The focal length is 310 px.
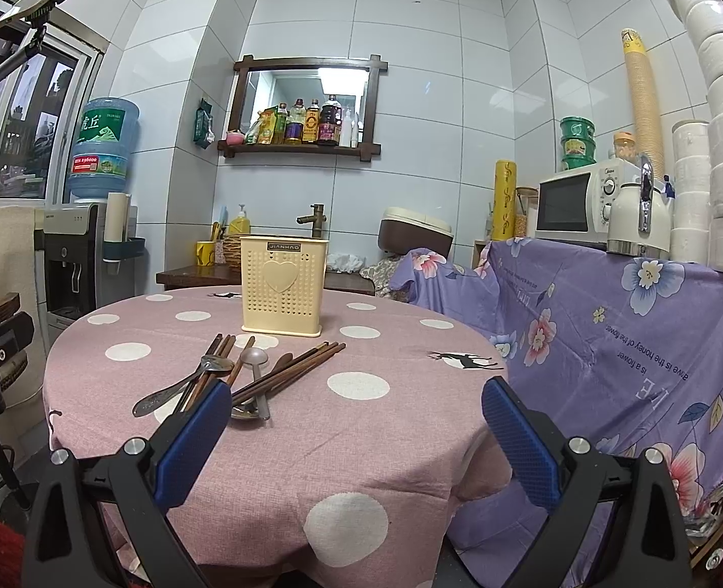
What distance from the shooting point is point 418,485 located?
0.208 meters

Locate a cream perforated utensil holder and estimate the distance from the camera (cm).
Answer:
(283,284), 47.9 cm

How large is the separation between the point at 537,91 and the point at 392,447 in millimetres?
1556

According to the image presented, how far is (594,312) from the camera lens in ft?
1.806

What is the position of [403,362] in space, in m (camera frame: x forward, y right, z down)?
(0.427, 0.059, 0.096)

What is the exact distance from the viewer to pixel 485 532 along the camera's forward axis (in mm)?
561

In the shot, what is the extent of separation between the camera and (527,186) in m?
1.242

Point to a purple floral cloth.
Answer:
(635, 349)

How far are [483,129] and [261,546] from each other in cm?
167.7

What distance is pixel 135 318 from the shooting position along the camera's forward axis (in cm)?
46.7

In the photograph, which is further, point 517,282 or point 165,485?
point 517,282

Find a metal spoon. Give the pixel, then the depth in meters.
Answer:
[181, 385], 0.277 meters

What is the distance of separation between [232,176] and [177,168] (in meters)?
0.377

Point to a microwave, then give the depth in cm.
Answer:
[579,202], 75.6 cm

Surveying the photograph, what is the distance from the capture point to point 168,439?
0.068 metres

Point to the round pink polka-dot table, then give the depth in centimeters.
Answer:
(366,430), 25.8 centimeters

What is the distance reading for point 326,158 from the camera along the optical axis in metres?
1.342

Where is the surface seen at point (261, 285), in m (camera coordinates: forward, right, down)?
(0.478, -0.159, -0.014)

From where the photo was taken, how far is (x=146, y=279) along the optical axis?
1022 mm

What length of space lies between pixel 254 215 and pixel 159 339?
1094 mm

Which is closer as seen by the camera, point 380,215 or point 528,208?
point 528,208

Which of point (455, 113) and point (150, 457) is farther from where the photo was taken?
point (455, 113)
